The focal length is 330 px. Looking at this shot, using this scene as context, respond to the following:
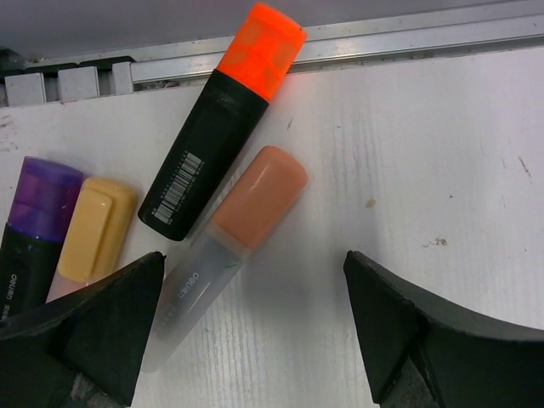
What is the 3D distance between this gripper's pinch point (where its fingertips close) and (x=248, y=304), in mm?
24

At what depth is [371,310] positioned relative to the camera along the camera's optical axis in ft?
0.383

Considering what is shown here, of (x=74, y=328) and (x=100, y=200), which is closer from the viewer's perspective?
(x=74, y=328)

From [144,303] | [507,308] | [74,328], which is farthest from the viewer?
[507,308]

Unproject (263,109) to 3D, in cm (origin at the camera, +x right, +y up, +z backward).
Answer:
(-0.6, 4.1, -14.0)

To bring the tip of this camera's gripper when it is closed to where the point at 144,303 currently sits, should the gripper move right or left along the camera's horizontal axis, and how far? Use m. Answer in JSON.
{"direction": "left", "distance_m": 0.042}

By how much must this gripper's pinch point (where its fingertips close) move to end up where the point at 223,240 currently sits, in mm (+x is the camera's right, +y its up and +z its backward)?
(-14, 10, 10)

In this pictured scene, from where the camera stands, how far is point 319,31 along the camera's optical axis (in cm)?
18.3

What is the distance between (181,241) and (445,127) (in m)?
0.130

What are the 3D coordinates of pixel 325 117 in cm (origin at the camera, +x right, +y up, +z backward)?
(2.1, 4.0, -14.8)

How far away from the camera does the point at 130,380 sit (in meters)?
0.112

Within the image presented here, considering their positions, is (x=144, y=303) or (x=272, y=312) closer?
(x=144, y=303)

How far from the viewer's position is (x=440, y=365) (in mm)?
71

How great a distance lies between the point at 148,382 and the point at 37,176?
110 millimetres

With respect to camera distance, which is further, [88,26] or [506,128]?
[88,26]

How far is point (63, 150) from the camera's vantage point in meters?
0.156

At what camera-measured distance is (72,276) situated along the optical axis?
5.61 inches

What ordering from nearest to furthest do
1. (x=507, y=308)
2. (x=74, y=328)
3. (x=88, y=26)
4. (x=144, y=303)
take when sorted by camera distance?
(x=74, y=328) → (x=144, y=303) → (x=507, y=308) → (x=88, y=26)

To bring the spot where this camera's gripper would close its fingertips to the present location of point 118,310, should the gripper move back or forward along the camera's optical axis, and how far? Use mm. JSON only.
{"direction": "back", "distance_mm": 45}

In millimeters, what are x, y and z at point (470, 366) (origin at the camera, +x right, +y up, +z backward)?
(35, -29, -60)

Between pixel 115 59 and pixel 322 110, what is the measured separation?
4.39 inches

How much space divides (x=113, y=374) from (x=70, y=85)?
0.146 meters

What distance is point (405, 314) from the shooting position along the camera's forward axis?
0.088 meters

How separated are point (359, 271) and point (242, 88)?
8.7cm

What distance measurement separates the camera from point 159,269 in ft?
0.465

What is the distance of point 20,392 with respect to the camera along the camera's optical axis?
2.47 inches

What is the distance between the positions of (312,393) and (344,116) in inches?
5.13
